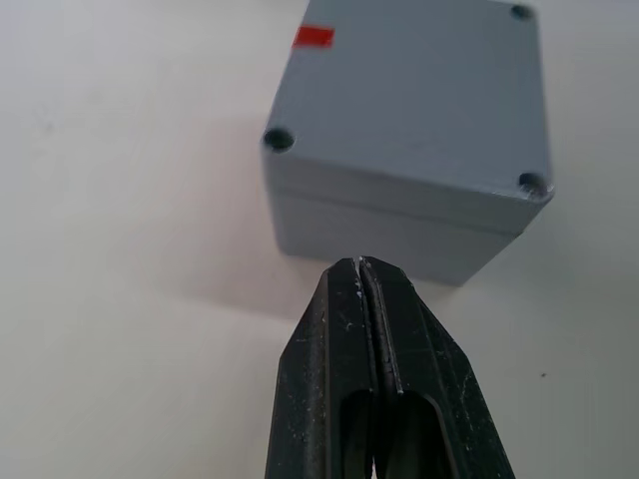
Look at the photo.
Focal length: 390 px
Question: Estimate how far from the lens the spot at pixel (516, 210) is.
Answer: About 94 mm.

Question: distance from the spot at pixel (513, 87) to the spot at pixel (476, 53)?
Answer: 15 mm or so.

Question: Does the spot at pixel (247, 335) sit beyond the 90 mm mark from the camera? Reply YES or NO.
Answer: YES

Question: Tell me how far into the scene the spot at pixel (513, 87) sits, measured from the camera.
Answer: 106 mm.

